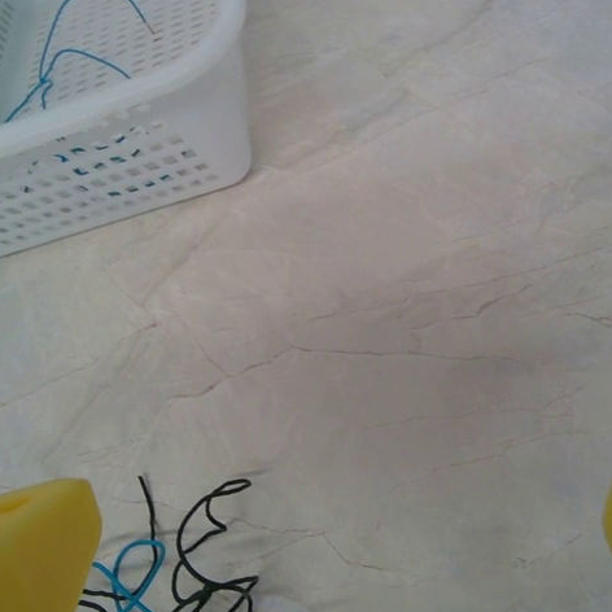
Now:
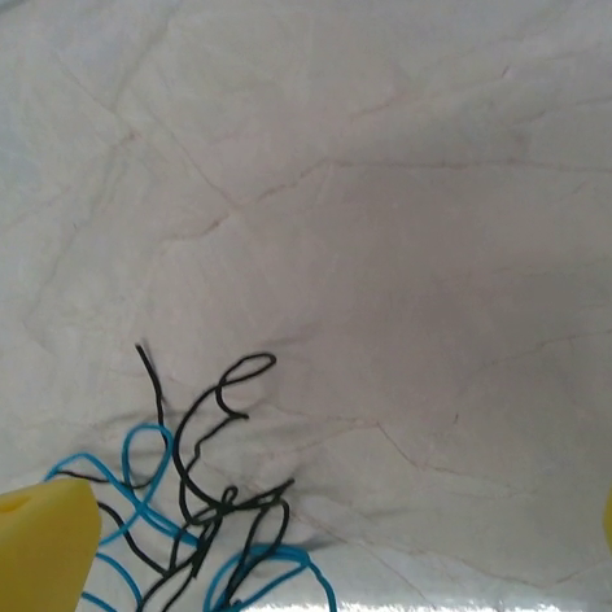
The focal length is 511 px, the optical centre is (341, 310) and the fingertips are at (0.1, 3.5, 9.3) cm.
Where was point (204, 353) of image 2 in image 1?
[193, 483]
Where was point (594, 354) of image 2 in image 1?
[467, 476]
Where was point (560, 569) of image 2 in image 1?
out of view
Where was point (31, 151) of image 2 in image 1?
[73, 331]
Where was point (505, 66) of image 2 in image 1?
[406, 295]
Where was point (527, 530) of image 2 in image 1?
[429, 611]
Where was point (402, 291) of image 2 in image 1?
[341, 435]
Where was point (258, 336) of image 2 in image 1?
[236, 469]
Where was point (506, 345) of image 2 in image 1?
[410, 471]
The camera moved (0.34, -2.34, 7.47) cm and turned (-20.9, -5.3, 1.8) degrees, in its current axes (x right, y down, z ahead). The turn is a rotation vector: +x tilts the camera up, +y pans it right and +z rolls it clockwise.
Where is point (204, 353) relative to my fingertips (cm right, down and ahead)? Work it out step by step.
Match in image 1: (193, 483)
Lens distortion: small
With the camera's turn undone = (193, 483) rotated by (20.9, 5.3, -1.8) degrees = (252, 292)
Disparity in y = 292 - 353 = -61 px
Pixels from centre = 292 - 310 = -18 px
Depth = (focal length × move down - pixels from centre × move ahead) / disparity = (511 × (-2.34) - (-18) × 7.47) / (-61) = (-1195.74 - (-134.46)) / (-61) = -1061.28 / (-61) = 17.4 cm
Right of the camera = (x - centre x) × depth / focal length = (204 - 341) × 17.4 / 511 = -4.7 cm
Down from the camera = (y - centre y) × depth / focal length = (353 - 310) × 17.4 / 511 = 1.5 cm
From the fingertips = (right, down, depth) - fingertips = (-4.7, 1.5, 17.4) - (0.1, 3.5, 9.3) = (-4.8, -2.0, 8.1) cm
Between the fingers? no
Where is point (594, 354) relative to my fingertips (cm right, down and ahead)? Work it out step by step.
Match in image 1: (467, 476)
Lens distortion: small
With the camera's turn undone = (467, 476) rotated by (20.9, 5.3, -1.8) degrees = (514, 281)
Disparity in x = 514 - 594 = -80 px
Pixels from centre = 514 - 341 = 173 px
Depth = (focal length × move right - pixels from centre × move ahead) / disparity = (511 × 0.34 - 173 × 7.47) / (-80) = (173.74 - 1292.31) / (-80) = -1118.57 / (-80) = 14.0 cm
Right of the camera = (x - centre x) × depth / focal length = (594 - 341) × 14.0 / 511 = 6.9 cm
Down from the camera = (y - centre y) × depth / focal length = (354 - 310) × 14.0 / 511 = 1.2 cm
From the fingertips = (right, down, depth) - fingertips = (6.9, 1.2, 14.0) - (0.1, 3.5, 9.3) = (6.8, -2.3, 4.7) cm
Between the fingers? no
